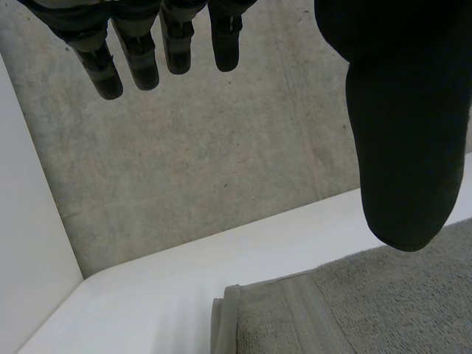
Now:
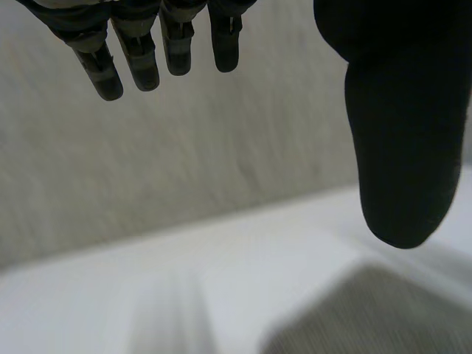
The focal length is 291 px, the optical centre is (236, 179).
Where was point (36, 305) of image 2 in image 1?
[138, 288]
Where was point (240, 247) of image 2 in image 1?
[332, 221]
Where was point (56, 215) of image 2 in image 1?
[142, 211]
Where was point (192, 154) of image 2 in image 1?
[266, 140]
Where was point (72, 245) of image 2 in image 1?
[158, 241]
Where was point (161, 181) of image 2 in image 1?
[237, 170]
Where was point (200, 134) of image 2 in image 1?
[272, 119]
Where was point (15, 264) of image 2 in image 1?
[108, 262]
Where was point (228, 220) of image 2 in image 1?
[309, 205]
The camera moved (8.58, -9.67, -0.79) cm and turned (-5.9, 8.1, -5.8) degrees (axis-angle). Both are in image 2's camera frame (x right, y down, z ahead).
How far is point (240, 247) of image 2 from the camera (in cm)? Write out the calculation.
Same point in image 1: (332, 221)
Lens distortion: small
Without the rotation = (332, 221) rotated by (5.9, -8.1, 5.8) degrees = (284, 197)
Shift in y = 197 - 247 = -50 px
Pixels from centre = 197 - 179 = 18 px
Depth = (focal length · move down - pixels from centre · move ahead) / shift = (291 · (-9.67) - 18 · (-0.79)) / (-50) = (-2813.97 - (-14.22)) / (-50) = -2799.75 / (-50) = 56.0 cm
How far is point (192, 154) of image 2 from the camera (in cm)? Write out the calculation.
Same point in image 1: (266, 140)
Lens distortion: small
Without the rotation = (266, 140) rotated by (5.9, -8.1, 5.8) degrees = (230, 110)
Shift in y = 110 - 154 = -44 px
Pixels from centre = 110 - 179 = -69 px
Depth = (focal length · move down - pixels from centre · move ahead) / shift = (291 · (-9.67) - (-69) · (-0.79)) / (-44) = (-2813.97 - 54.51) / (-44) = -2868.48 / (-44) = 65.2 cm
